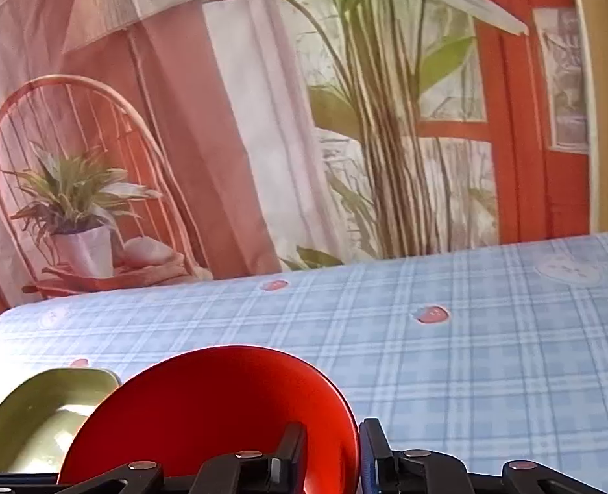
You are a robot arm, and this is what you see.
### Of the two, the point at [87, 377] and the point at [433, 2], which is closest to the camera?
point at [87, 377]

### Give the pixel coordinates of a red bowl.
[223, 430]

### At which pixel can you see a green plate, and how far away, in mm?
[41, 417], 355 mm

